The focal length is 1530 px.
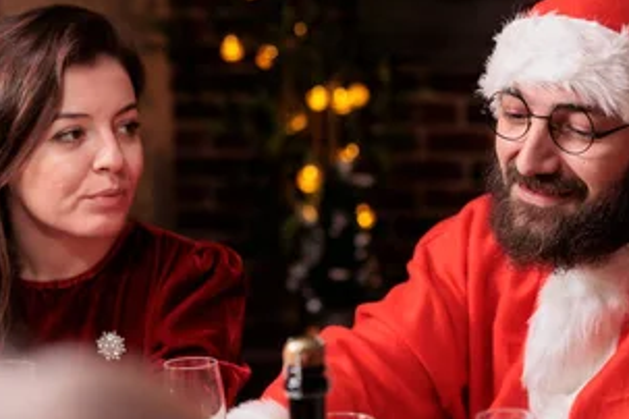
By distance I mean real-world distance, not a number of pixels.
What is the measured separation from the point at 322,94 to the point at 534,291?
222 cm

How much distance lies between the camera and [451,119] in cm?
474

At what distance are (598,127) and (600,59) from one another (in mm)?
92

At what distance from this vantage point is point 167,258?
91.3 inches

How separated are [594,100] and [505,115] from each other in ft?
0.42

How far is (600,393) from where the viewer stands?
1.96 meters

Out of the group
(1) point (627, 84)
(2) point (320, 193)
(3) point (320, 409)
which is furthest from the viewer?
(2) point (320, 193)

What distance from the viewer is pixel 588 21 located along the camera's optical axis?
211 cm

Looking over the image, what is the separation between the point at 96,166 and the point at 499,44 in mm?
601

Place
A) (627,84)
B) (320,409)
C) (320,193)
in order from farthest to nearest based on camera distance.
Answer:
(320,193), (627,84), (320,409)

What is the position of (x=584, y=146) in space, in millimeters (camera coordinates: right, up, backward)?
(364, 86, -2059)

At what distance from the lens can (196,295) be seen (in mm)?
2263

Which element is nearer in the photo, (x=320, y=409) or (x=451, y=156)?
(x=320, y=409)

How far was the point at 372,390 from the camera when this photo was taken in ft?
6.94

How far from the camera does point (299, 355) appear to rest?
1.24 metres

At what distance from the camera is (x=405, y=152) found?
4.73 m

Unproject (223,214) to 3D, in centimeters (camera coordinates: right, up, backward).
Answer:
(-29, -2, -483)

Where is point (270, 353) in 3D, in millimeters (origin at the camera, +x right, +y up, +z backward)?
(-132, -437, -4637)

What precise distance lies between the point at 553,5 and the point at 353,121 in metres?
2.23

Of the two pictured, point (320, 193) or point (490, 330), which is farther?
point (320, 193)

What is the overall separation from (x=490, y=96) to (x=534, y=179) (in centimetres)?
17

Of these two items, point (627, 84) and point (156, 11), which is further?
point (156, 11)

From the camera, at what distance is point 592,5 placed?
2.13m
